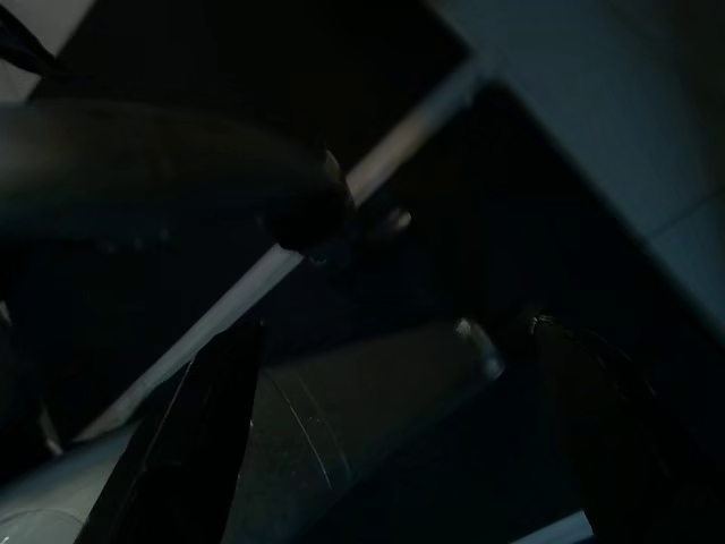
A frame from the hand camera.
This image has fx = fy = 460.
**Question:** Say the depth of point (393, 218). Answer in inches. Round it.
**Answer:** 30 inches

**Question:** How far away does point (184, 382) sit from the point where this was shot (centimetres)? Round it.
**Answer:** 8 centimetres

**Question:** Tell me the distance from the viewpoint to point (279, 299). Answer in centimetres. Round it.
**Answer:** 84 centimetres

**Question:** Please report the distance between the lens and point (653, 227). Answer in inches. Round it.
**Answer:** 24 inches

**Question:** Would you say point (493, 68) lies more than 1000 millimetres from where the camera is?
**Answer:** no

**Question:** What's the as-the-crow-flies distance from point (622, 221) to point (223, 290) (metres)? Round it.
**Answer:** 0.69 metres

